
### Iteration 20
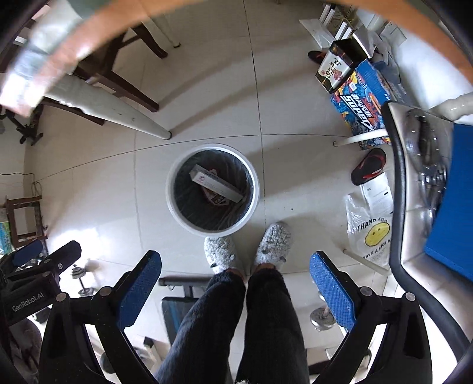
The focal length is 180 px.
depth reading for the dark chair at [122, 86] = 448 mm

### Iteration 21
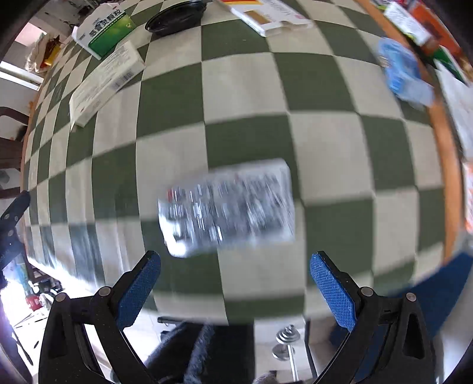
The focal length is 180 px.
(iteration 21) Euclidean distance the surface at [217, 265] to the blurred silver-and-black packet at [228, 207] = 53 mm
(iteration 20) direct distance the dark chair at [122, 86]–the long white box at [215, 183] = 497 mm
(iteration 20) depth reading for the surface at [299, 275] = 739 mm
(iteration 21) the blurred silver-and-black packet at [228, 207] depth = 153 mm
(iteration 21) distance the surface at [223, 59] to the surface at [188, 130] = 91 mm
